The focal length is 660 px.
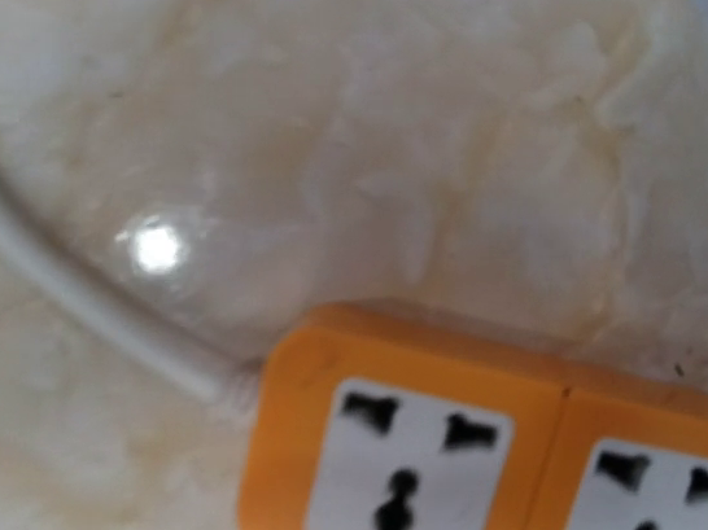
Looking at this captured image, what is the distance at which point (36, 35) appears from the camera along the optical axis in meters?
0.152

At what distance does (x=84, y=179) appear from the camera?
153 millimetres

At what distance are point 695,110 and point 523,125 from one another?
0.137 ft

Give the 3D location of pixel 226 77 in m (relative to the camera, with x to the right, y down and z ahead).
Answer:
(-0.030, -0.044, 0.149)

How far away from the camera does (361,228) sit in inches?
5.89

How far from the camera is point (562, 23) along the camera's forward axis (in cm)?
14.3

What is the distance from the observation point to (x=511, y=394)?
120 millimetres

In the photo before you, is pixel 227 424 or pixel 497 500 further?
pixel 227 424

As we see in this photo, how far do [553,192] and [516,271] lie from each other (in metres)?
0.020

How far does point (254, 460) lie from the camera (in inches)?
4.88

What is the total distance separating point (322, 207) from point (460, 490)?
0.069m

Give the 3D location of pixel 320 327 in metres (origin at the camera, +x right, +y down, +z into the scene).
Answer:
(-0.006, 0.012, 0.122)

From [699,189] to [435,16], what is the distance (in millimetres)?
73

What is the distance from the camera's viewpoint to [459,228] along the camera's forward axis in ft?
0.486

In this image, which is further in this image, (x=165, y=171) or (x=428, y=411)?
(x=165, y=171)

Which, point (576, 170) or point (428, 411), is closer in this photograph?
point (428, 411)

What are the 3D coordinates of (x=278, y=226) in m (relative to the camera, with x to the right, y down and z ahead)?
(-0.017, -0.009, 0.151)

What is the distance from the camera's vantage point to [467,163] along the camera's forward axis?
14.7 cm

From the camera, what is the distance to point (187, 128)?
5.93 inches

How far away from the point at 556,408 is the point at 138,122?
11.3 cm

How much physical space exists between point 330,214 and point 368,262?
0.046 ft
